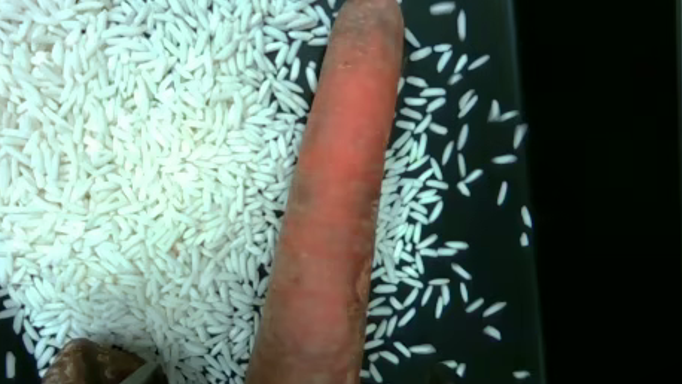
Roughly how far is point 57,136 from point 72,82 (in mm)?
14

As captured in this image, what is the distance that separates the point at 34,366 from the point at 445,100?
0.443ft

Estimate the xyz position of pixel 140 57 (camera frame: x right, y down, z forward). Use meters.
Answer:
(-0.050, -0.034, 0.120)

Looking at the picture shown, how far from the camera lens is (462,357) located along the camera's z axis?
153 mm

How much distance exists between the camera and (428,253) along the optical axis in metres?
0.146

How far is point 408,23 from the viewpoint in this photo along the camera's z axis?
13.7 centimetres

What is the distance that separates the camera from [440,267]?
14.8 cm

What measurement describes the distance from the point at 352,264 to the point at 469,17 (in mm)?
78

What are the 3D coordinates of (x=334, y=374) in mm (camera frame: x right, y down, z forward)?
(-2, 43, 111)

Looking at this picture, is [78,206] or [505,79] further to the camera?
[505,79]

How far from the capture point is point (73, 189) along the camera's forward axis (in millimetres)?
118

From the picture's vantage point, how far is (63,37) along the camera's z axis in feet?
0.375

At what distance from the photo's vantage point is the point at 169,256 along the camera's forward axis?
12.7 centimetres

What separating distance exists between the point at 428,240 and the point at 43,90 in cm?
11.1

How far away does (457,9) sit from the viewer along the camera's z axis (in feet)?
0.460

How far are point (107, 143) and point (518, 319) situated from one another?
0.435ft

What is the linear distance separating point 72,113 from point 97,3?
28mm

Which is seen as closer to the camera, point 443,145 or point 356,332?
point 356,332

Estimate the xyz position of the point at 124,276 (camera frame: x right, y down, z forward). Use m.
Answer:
(-0.058, 0.023, 0.124)

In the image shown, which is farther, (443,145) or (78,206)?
(443,145)

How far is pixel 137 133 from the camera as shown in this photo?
12.1cm
